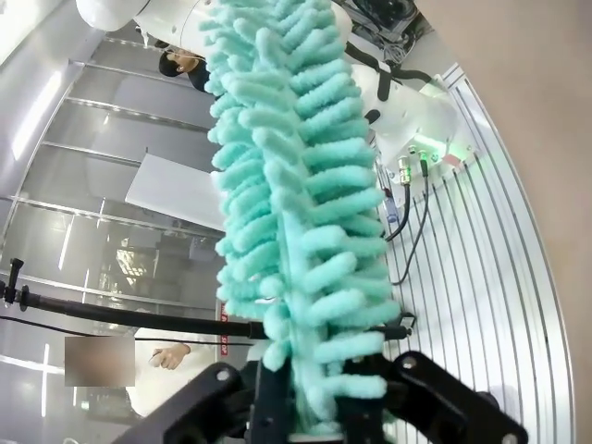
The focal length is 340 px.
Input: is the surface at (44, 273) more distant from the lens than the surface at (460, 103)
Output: Yep
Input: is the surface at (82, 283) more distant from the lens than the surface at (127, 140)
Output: Nope
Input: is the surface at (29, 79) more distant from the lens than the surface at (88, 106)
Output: Nope
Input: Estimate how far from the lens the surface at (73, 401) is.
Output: 1.81 meters
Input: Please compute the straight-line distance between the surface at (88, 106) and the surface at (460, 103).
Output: 3.07 meters
